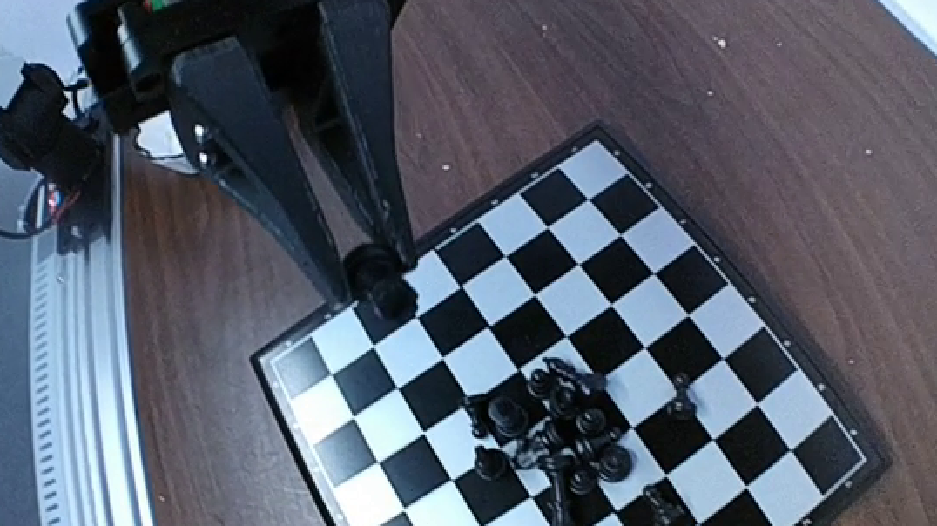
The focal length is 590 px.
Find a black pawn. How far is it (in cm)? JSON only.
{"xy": [507, 415], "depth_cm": 30.8}
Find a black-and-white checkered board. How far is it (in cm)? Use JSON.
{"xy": [577, 265], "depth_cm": 33.7}
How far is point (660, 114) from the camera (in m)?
0.375
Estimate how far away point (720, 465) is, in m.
0.273
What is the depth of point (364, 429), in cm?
33.9
